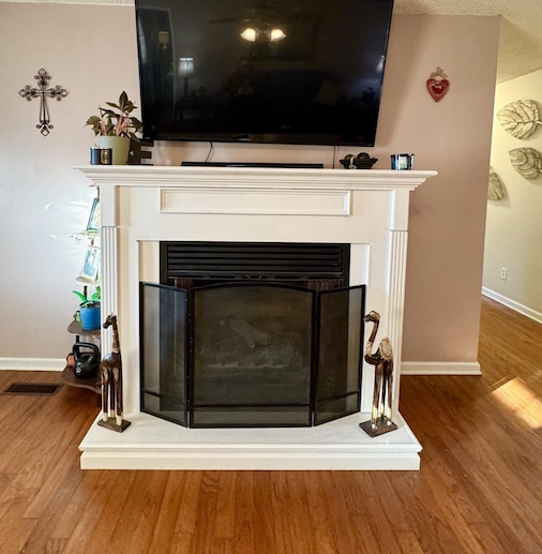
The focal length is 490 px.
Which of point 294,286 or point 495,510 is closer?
point 495,510

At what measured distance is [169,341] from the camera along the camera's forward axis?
2.28m

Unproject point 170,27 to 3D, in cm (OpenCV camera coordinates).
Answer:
(-51, -127, 248)

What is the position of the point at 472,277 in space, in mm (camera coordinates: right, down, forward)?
(1276, 0, 3158)

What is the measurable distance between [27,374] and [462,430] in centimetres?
255

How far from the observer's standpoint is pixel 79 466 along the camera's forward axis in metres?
2.07

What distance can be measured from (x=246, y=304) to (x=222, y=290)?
13 cm

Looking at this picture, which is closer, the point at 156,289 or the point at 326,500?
the point at 326,500

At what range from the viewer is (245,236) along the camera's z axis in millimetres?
2286

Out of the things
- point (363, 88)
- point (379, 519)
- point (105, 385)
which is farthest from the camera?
point (363, 88)

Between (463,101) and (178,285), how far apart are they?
2.06 metres

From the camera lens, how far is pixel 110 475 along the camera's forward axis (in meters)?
2.02

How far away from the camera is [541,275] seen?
4545 mm

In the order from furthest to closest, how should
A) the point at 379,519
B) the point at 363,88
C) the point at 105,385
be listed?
the point at 363,88
the point at 105,385
the point at 379,519

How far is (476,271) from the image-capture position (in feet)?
10.3

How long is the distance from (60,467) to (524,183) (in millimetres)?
4619

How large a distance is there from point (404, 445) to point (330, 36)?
2013 mm

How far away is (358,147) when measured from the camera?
292 centimetres

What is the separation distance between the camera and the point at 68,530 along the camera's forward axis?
1678 millimetres

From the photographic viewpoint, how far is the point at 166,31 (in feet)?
8.14

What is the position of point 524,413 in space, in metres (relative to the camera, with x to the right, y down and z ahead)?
(1.38, 0.75, 2.74)

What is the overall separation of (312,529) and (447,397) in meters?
1.47

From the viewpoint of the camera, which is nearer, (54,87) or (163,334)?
(163,334)
